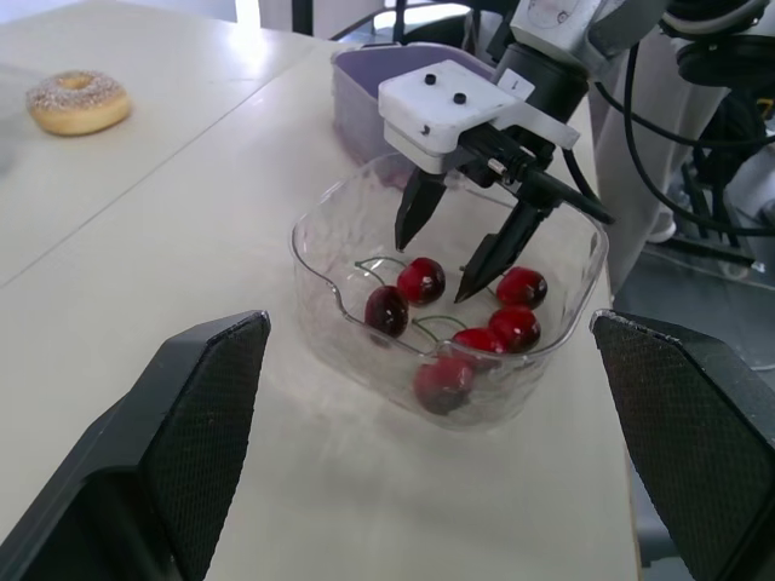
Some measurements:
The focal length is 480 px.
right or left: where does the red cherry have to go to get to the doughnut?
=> left
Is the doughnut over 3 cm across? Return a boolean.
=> true
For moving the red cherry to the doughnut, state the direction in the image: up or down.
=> up
